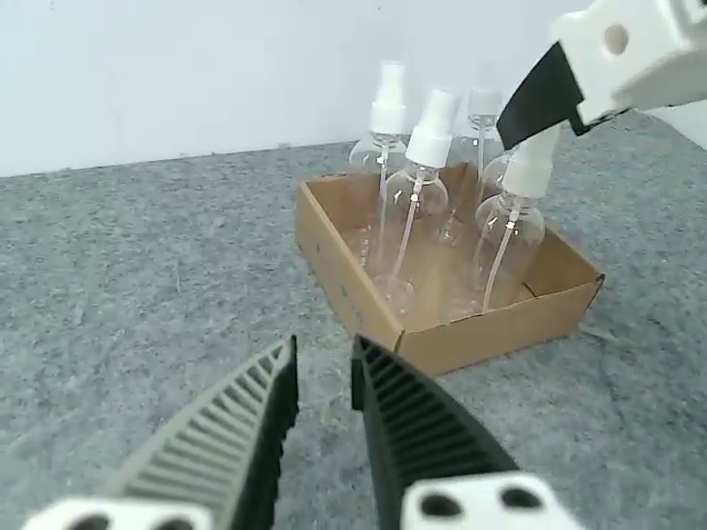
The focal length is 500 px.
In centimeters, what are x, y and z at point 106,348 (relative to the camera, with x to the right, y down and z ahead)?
(-14.4, 4.8, 29.4)

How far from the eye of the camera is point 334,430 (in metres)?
0.270

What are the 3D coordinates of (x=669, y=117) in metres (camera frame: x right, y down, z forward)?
(0.445, -0.209, 0.697)

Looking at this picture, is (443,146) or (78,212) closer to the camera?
(443,146)

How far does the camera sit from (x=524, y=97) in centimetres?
19.4

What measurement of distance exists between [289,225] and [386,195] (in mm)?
129

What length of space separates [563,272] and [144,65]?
1.205 ft

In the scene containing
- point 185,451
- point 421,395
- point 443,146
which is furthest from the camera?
point 443,146

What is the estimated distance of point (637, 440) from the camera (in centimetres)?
28.8

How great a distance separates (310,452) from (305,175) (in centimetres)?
28.4

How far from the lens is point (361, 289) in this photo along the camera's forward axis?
0.951 feet

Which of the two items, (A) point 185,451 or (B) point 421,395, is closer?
(A) point 185,451

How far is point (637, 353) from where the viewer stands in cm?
34.2

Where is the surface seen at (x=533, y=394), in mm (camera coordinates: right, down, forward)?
(110, 78, 304)

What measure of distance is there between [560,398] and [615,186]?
0.322 metres

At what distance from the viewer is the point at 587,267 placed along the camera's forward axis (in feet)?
1.067

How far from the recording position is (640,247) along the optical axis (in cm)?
44.5

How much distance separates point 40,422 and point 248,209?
22.1cm

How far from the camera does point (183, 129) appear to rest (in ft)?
1.509

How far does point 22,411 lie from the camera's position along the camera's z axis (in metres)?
0.258

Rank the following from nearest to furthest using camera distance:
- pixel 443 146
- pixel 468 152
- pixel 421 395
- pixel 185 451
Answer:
pixel 185 451, pixel 421 395, pixel 443 146, pixel 468 152

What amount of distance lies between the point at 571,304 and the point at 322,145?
1.017 feet
